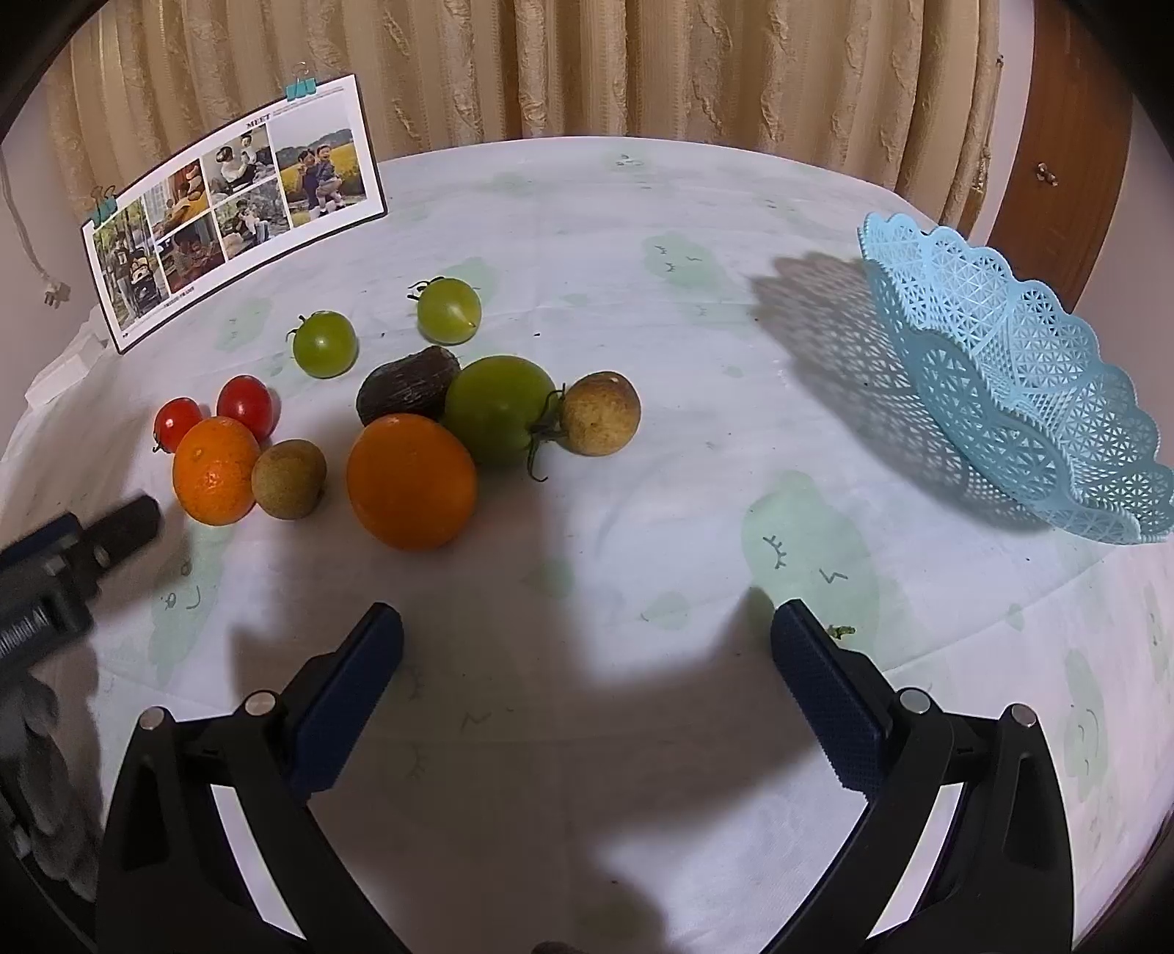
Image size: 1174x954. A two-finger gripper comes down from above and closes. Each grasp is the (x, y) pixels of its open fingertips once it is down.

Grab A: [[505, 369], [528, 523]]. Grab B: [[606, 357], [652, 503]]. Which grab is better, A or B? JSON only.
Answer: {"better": "A", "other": "off_balance"}

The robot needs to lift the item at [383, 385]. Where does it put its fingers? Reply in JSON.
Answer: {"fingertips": [[337, 492], [492, 570]]}

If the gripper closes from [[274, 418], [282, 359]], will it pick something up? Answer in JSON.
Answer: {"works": false, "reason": "misses"}

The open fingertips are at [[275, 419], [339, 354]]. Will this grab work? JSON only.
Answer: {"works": false, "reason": "finger_hits_object"}

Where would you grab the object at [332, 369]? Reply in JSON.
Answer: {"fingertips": [[296, 387], [360, 330]]}

